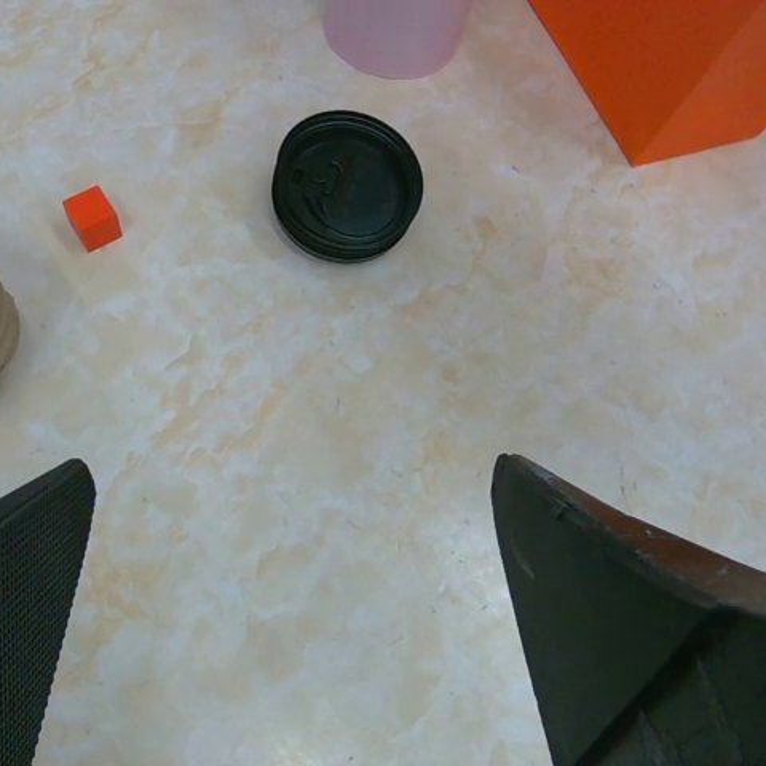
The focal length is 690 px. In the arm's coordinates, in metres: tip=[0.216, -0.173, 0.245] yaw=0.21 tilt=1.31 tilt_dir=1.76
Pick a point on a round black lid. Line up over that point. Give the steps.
Round black lid: at (348, 171)
Where the gripper would land: (267, 611)
Gap right in the picture ≈ 0.048 m
Gap up in the picture ≈ 0.267 m
Picture right, in the arm's axes = (cos(yaw), sin(yaw)) = (cos(0.21), sin(0.21)) = (0.978, 0.208)
Picture up, in the arm's axes = (-sin(yaw), cos(yaw)) = (-0.208, 0.978)
Move = gap right * picture right + gap up * picture up = 0.048 * (0.978, 0.208) + 0.267 * (-0.208, 0.978) = (-0.009, 0.271) m
New position = tip + move = (0.216, -0.173) + (-0.009, 0.271) = (0.207, 0.098) m
Length of the move = sqrt((-0.009)^2 + 0.271^2) = 0.271 m
Lined up before the move (within 0.02 m)? 0.271 >= 0.02, so no
